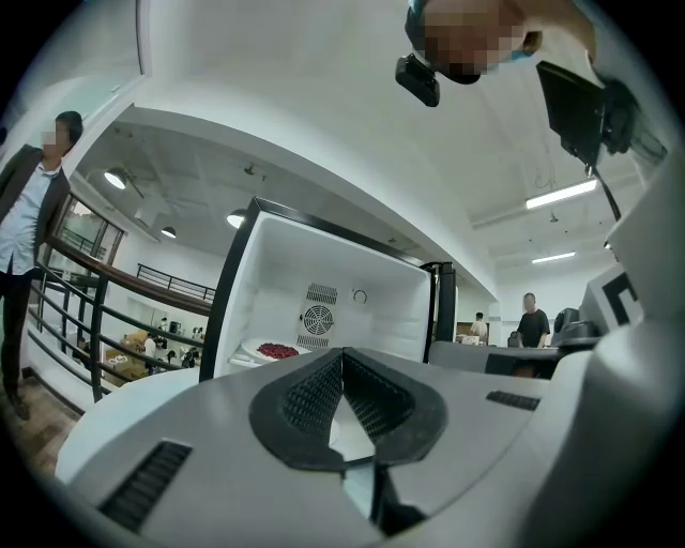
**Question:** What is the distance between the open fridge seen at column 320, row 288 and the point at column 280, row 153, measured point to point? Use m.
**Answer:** 1.14m

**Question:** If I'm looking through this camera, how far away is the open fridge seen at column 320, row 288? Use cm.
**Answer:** 45cm

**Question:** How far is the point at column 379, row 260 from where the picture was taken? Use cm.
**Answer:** 31cm

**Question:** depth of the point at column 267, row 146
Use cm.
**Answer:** 95cm

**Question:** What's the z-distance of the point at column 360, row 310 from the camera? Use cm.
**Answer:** 48cm

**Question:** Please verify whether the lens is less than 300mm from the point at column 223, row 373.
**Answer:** yes

